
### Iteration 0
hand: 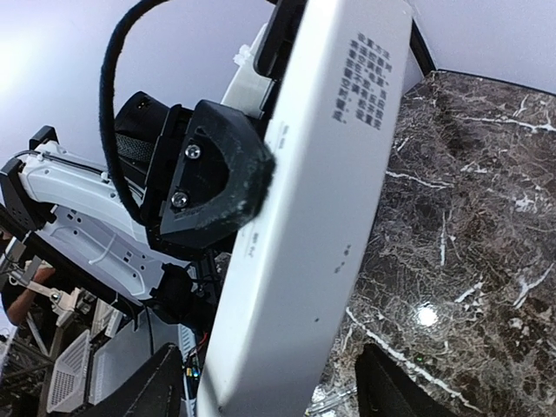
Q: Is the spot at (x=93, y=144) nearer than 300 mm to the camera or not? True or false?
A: False
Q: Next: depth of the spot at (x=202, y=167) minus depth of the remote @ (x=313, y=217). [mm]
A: 57
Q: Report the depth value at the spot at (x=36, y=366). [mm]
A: 2217
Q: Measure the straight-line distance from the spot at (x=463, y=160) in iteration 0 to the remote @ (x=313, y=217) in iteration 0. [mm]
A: 452

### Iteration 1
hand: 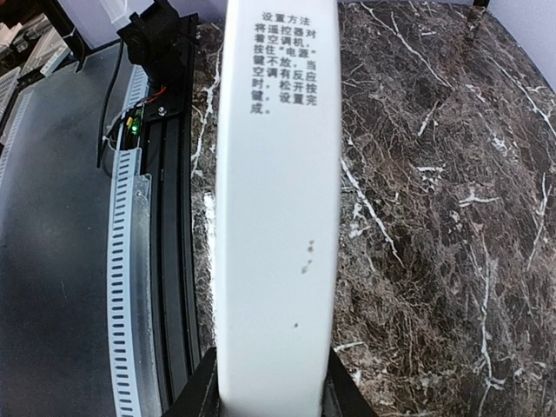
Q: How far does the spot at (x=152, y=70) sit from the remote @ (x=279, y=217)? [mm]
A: 452
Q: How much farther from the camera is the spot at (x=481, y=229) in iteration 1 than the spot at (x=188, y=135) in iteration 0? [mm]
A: 187

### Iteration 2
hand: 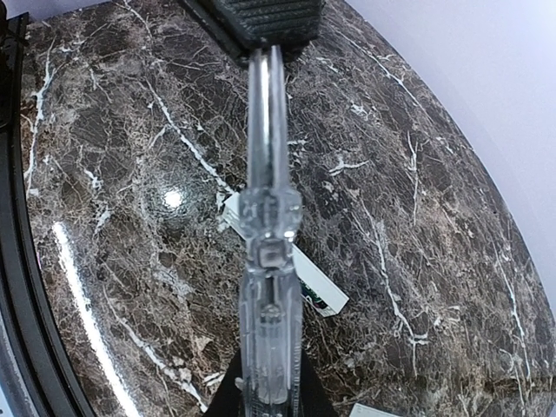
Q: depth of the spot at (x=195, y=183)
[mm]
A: 308
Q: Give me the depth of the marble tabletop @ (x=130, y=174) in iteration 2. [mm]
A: 292
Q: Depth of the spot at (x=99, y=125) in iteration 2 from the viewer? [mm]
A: 304

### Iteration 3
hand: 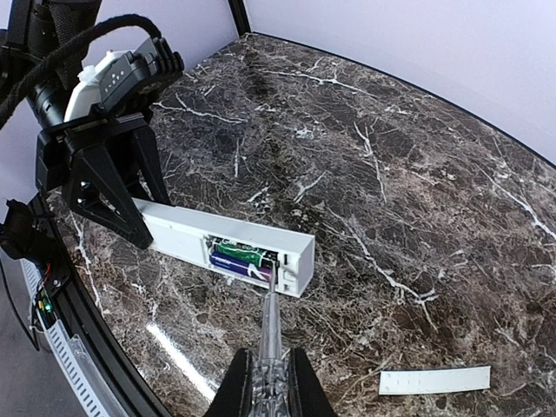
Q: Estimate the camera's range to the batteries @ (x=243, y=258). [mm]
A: 162

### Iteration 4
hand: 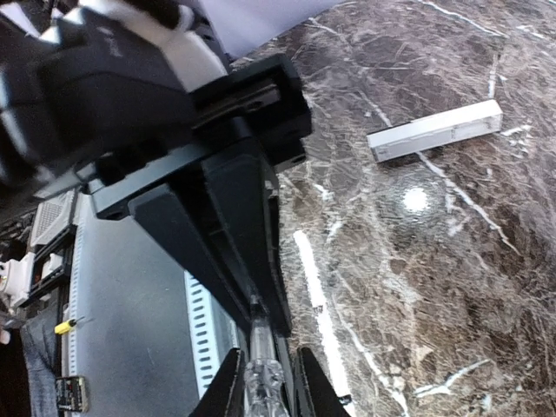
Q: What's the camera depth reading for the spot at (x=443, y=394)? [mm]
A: 190
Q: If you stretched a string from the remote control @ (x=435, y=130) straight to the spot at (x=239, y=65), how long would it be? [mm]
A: 423
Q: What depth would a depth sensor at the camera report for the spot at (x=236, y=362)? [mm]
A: 83
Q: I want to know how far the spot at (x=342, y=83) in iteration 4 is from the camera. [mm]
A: 388
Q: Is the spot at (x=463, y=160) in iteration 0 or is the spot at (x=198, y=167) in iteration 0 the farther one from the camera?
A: spot at (x=463, y=160) in iteration 0
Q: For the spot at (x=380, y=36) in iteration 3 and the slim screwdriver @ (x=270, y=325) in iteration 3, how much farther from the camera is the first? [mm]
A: 416
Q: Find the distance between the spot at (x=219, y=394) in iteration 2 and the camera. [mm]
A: 65
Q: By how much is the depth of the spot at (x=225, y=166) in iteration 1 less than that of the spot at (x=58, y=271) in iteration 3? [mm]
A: 391
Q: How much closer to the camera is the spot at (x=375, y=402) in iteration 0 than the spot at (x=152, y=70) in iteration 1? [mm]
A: 335
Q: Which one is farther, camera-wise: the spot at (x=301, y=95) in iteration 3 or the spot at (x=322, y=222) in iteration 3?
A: spot at (x=301, y=95) in iteration 3
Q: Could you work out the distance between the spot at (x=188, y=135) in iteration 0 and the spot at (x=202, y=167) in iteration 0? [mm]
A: 16
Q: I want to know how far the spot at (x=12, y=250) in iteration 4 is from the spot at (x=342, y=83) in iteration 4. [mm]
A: 3016
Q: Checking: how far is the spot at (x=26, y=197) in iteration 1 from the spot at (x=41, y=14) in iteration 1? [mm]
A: 821
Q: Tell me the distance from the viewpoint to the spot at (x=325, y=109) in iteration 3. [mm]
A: 531
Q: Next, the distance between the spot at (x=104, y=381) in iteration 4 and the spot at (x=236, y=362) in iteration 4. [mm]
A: 475
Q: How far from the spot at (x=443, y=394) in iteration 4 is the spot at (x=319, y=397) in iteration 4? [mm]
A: 217
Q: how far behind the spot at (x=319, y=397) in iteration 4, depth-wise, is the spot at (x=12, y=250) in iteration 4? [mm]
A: 1954
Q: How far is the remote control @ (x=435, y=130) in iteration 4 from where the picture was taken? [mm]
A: 263
